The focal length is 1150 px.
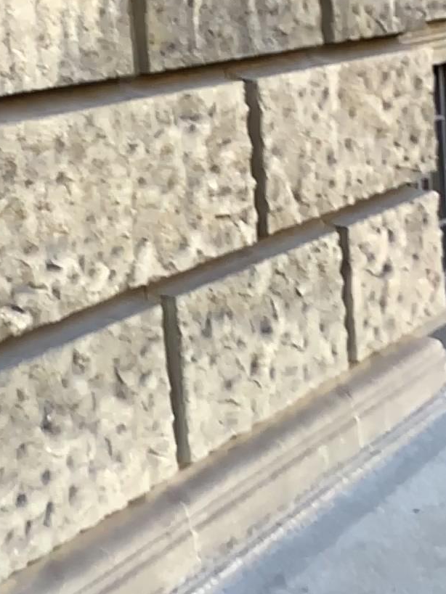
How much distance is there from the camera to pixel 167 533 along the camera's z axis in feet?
9.65

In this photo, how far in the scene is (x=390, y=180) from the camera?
376cm

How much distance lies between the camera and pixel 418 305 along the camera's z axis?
12.9ft

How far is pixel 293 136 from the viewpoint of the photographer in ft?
10.7

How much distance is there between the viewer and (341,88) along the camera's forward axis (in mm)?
3495

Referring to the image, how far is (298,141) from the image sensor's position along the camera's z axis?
3.30m

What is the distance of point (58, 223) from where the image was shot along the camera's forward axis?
99.9 inches

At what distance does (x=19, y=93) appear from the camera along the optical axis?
2520 millimetres

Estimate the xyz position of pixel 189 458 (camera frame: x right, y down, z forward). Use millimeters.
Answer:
(-88, 413, 3013)

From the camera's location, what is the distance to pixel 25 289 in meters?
2.49
